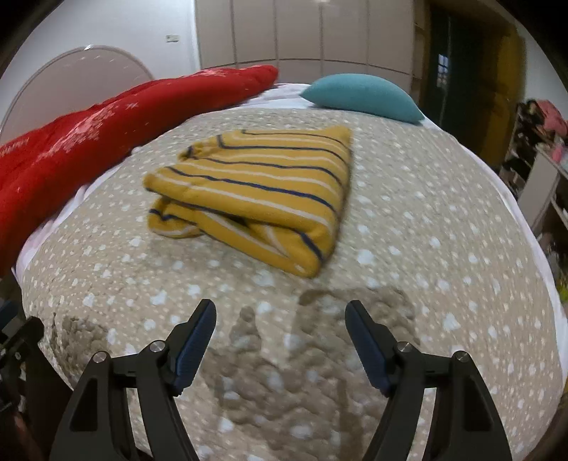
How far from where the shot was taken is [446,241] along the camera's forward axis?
0.667ft

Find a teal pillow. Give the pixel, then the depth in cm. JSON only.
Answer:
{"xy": [362, 96], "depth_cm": 56.2}

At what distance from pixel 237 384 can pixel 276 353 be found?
0.04 metres

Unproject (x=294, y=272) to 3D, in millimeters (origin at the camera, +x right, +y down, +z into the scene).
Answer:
(12, 24, 182)

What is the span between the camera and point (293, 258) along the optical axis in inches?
6.75

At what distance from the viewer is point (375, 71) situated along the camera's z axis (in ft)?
4.56

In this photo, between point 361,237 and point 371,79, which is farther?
point 371,79

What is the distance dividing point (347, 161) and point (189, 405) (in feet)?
0.95

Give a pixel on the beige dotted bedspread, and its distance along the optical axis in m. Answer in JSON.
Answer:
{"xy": [426, 220], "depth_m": 0.229}

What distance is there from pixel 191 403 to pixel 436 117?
347.2 cm

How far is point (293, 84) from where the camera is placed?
1.08 m

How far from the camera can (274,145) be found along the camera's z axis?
0.25 meters

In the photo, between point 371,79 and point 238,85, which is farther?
point 238,85

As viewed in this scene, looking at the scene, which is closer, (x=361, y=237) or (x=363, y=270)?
(x=363, y=270)

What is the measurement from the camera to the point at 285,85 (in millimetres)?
1087

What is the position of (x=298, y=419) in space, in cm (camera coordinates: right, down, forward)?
(1.2, 11.6, 10.9)

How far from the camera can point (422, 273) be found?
178 millimetres

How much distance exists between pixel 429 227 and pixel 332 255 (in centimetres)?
13.8

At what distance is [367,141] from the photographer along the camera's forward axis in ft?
1.32
